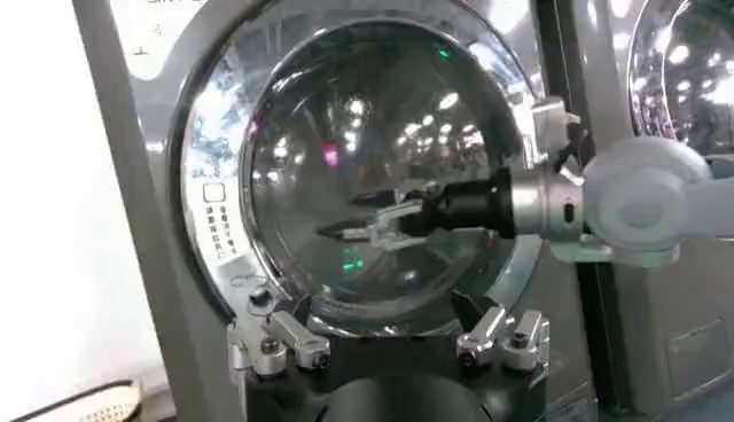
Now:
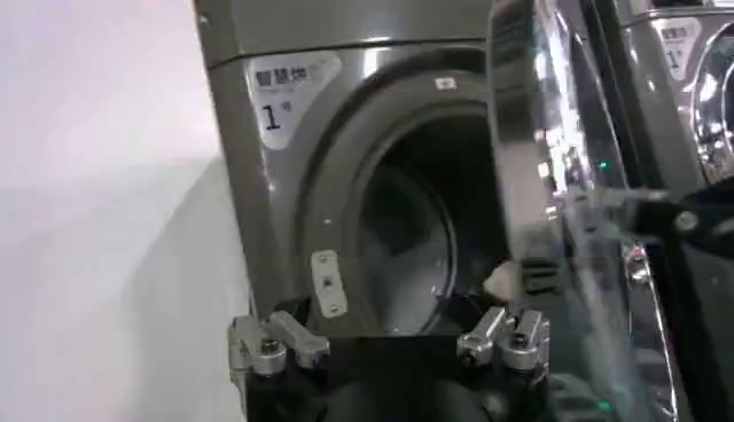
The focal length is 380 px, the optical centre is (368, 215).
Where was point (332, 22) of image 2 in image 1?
out of view
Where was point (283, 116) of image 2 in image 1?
[153, 41]
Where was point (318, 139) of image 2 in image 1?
[194, 68]
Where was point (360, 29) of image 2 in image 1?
out of view
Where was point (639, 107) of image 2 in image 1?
[576, 46]
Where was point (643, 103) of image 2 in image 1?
[582, 42]
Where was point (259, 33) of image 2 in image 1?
out of view
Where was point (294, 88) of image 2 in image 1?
[165, 9]
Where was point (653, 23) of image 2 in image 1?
out of view
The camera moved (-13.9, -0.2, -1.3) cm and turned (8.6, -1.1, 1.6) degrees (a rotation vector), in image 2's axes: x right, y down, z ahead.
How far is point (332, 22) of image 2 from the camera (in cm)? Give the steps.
Match in image 1: out of view, so can't triangulate
Depth by eye ≈ 51.1 cm
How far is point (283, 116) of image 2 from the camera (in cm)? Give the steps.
Match in image 1: (153, 41)
Lens distortion: small
Corrected for the turn = (153, 41) rotated by (-8.6, 1.1, -1.6) degrees = (170, 113)
Parallax in x = 170 − 283 = -113 px
Pixels from centre = 170 − 368 = -198 px
Depth = (focal length × move right − pixels from centre × move ahead) / parallax = (380 × (-13.9) − (-198) × (-1.3)) / (-113) = (-5282 − 257.4) / (-113) = -5539.4 / (-113) = 49.0 cm
